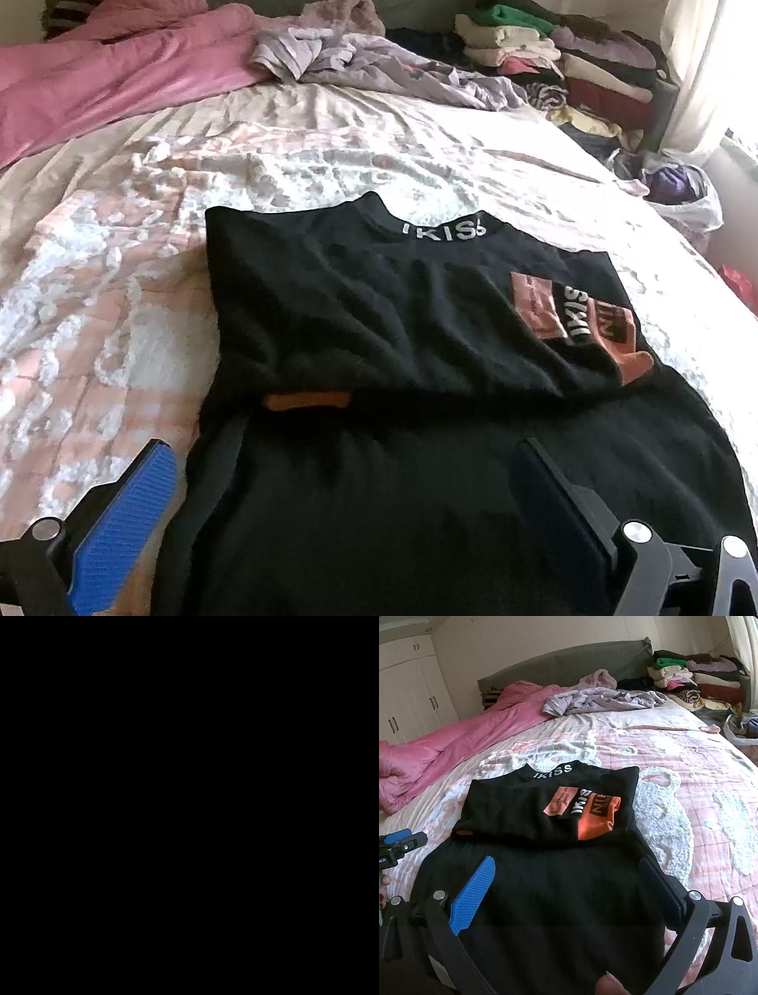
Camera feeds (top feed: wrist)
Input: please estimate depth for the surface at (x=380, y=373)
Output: 22.2 cm
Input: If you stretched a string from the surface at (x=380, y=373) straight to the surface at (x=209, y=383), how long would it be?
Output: 10.3 cm
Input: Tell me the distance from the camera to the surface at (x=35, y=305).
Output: 23.4 cm
